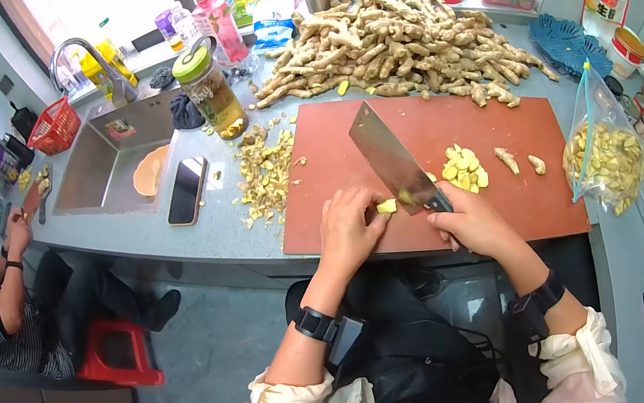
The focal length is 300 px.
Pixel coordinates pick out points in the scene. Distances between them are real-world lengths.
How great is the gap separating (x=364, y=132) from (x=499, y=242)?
0.860 ft

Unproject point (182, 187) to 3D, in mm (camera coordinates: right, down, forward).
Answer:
(-295, -24, 574)

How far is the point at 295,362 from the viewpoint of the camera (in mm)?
340

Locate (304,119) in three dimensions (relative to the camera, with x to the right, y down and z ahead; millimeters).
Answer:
(-35, -159, 565)

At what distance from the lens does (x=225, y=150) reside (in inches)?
23.31

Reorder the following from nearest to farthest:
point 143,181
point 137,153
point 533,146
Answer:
point 533,146 → point 143,181 → point 137,153

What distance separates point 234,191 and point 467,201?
0.41m

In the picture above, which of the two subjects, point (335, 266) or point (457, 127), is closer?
point (335, 266)

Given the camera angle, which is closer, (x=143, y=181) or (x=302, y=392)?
(x=302, y=392)

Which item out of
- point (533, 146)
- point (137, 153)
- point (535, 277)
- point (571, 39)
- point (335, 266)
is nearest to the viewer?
point (535, 277)

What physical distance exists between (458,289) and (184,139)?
3.533 ft

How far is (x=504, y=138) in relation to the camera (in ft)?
1.49

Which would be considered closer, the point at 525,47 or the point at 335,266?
the point at 335,266

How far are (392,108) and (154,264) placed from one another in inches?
55.73

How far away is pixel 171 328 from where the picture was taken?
1282mm

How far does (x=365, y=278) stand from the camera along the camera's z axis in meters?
0.60

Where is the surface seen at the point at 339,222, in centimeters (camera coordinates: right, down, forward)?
(2.3, 2.8, 40.0)

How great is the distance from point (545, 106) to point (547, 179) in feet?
0.61

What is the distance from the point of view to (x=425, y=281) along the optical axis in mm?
1064

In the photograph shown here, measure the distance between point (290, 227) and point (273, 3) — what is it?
2.007 ft

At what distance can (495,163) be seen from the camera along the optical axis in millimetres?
437

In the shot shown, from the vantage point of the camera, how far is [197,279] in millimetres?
1314

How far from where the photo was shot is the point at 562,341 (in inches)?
9.45
